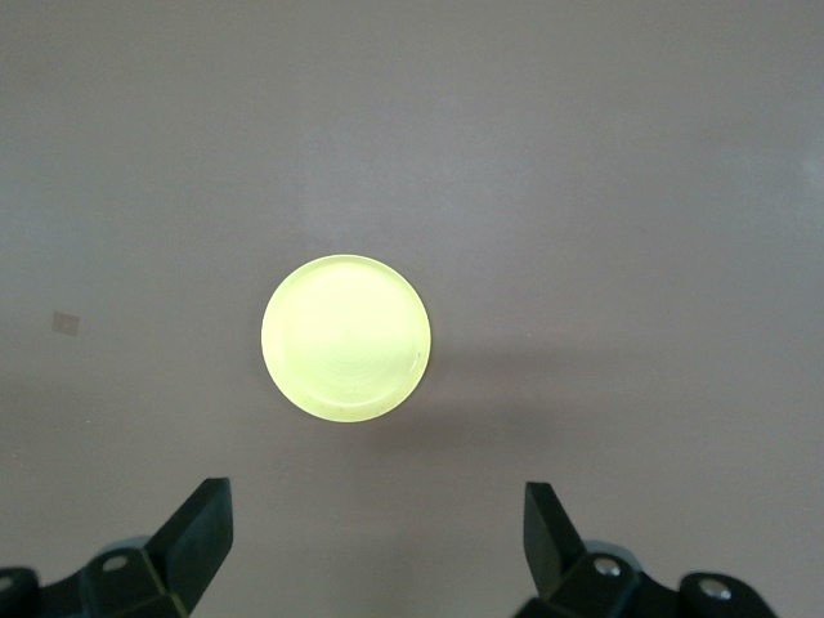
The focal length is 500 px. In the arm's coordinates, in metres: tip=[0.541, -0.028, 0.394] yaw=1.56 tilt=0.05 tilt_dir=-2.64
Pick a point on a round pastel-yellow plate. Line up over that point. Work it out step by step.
Round pastel-yellow plate: pixel (344, 334)
Spot straight below the gripper: (410, 337)
Gap right in the image ≈ -0.074 m
Gap up in the image ≈ 0.005 m
Image right, in the arm's axes = (cos(yaw), sin(yaw)) = (cos(1.56), sin(1.56)) = (0.011, 1.000)
Image up, in the arm's axes = (-sin(yaw), cos(yaw)) = (-1.000, 0.011)
Move = gap right * image right + gap up * image up = -0.074 * (0.011, 1.000) + 0.005 * (-1.000, 0.011) = (-0.006, -0.074) m
Goal = tip + move = (0.541, -0.028) + (-0.006, -0.074) = (0.535, -0.102) m
Length of the move = sqrt((-0.006)^2 + (-0.074)^2) = 0.074 m
Already lined up (within 0.02 m)? 0.074 >= 0.02, so no
